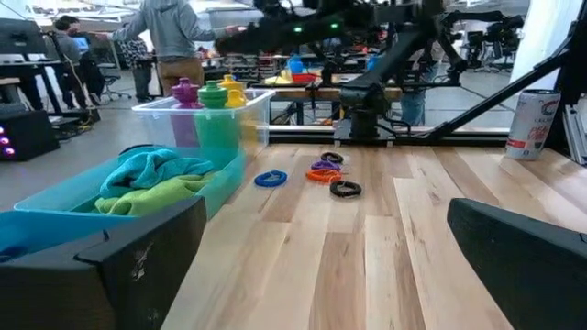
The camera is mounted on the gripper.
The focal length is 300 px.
Could you estimate how far point 544,289 is from the camera? Report lengths in cm. Number only.
7.0
I'd like the distance from the camera to point 549,273. Report lengths in cm. Number only.
6.8
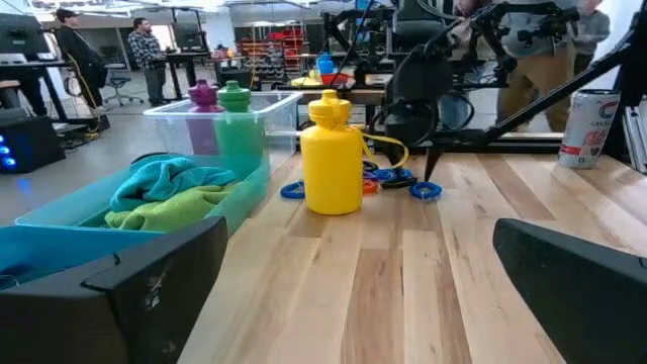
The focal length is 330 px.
Could you estimate how far point 236,223 is from the camera? Report lengths in cm. Number only.
46.3
I'd like the distance from the camera to point 159,55. Report lengths in cm. Number only.
382.6
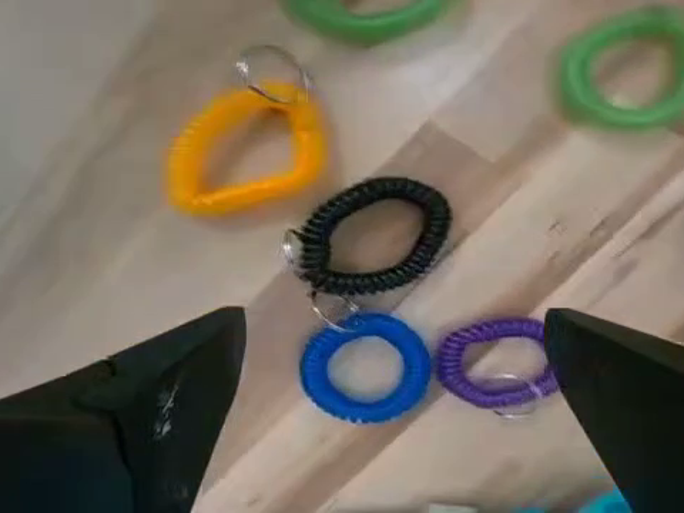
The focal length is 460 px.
Could you estimate how far point 334,402 is from the camera? Report lengths in cm. Number only.
21.1
I'd like the distance from the camera to point 508,375. Report lengths in cm. Number only.
22.4
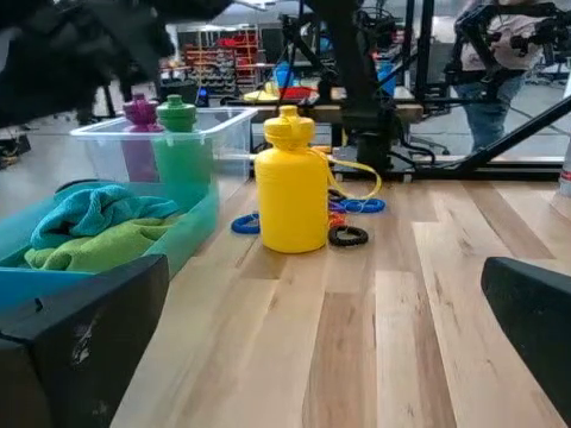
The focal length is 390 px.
Could you estimate how far point 94,377 is from the camera? Report lengths in cm. Number only.
6.6
I'd like the distance from the camera to point 384,265. Report lengths in cm. Number only.
46.6
